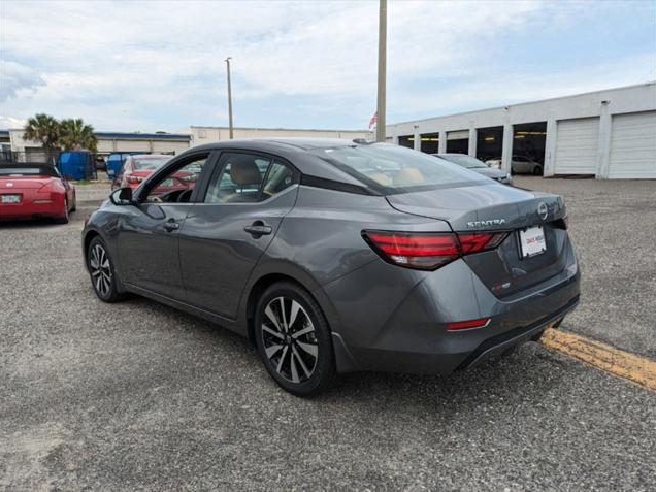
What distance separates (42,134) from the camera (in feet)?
159

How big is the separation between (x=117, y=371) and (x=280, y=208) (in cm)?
157

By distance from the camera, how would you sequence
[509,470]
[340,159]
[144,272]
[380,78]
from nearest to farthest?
[509,470], [340,159], [144,272], [380,78]

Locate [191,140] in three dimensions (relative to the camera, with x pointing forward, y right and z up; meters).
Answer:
(54.63, -14.44, 11.12)

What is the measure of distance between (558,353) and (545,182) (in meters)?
23.7

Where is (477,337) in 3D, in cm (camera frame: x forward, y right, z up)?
(248, 71, -44)

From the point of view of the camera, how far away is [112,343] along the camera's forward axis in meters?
3.90

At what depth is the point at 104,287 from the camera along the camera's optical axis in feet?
16.1

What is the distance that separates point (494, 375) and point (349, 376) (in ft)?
2.99

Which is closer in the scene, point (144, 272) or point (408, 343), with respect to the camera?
point (408, 343)

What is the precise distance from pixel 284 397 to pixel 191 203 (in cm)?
157

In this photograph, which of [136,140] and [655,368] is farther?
[136,140]

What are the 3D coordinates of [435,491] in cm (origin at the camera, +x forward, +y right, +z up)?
(220, 46, -104)

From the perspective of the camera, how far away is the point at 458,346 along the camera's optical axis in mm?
2449

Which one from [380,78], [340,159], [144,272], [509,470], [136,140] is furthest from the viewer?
[136,140]

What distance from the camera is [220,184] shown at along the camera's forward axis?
11.8 ft

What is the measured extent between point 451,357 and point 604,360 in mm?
1552

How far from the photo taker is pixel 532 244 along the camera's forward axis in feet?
9.14

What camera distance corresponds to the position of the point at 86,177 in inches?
1275

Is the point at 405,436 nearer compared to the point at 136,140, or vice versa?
the point at 405,436

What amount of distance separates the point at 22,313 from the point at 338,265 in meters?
3.50

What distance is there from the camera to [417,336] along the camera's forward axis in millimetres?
2480

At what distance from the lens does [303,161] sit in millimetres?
3113
